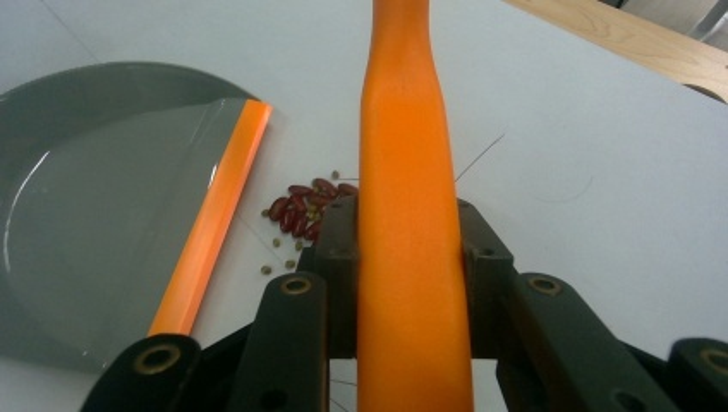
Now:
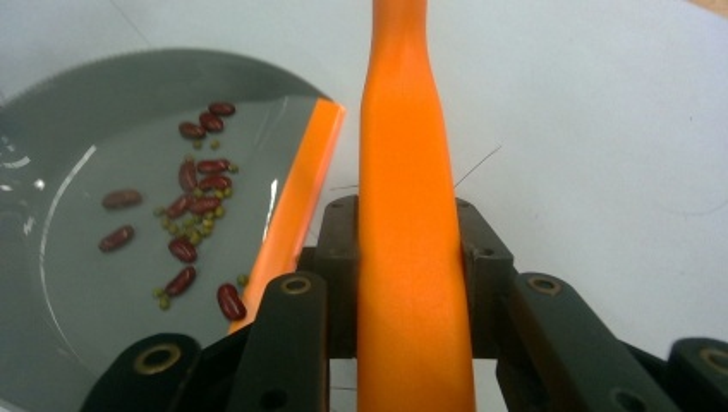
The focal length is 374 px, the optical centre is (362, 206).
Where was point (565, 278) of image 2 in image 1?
hidden
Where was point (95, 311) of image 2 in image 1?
[51, 288]
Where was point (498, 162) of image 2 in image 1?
hidden
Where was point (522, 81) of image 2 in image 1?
hidden
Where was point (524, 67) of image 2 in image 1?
hidden
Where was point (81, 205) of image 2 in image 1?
[37, 202]
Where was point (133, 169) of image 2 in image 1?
[83, 170]
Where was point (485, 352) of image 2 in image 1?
on the gripper
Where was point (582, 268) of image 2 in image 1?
hidden
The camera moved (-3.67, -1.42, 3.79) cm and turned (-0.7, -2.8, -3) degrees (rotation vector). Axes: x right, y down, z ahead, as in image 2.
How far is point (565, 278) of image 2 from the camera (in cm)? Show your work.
Same point in image 1: hidden, so can't triangulate
Estimated depth ≈ 16.4 cm
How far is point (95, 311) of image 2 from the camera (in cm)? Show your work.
Same point in image 1: (51, 288)
Lens distortion: small
Corrected for the turn = (51, 288) rotated by (0.7, 2.8, 3) degrees = (78, 265)
Parallax in y = 265 - 311 = -46 px
Pixels from centre = 265 - 206 = 59 px
Depth = (focal length · move down - pixels from centre · move ahead) / parallax = (374 · (-1.42) - 59 · 3.79) / (-46) = (-531.08 - 223.61) / (-46) = -754.69 / (-46) = 16.4 cm
